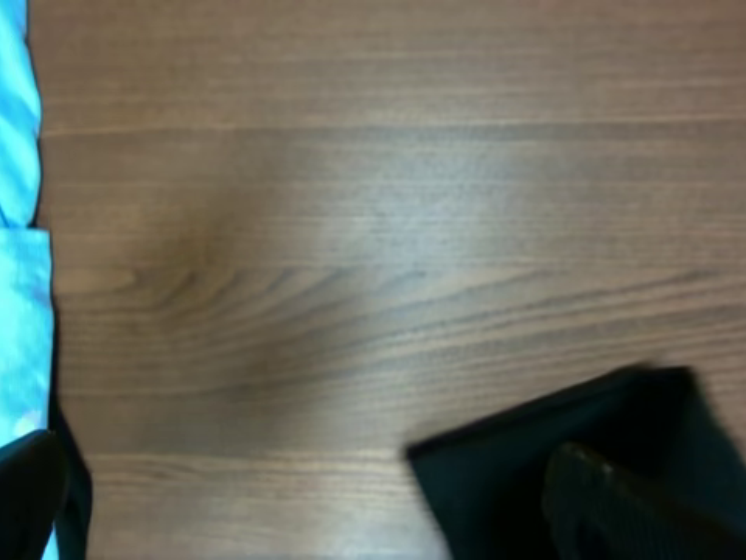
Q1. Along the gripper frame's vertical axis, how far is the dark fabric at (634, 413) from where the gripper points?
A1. Down: 15.1 cm

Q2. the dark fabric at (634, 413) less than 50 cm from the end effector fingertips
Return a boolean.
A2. True

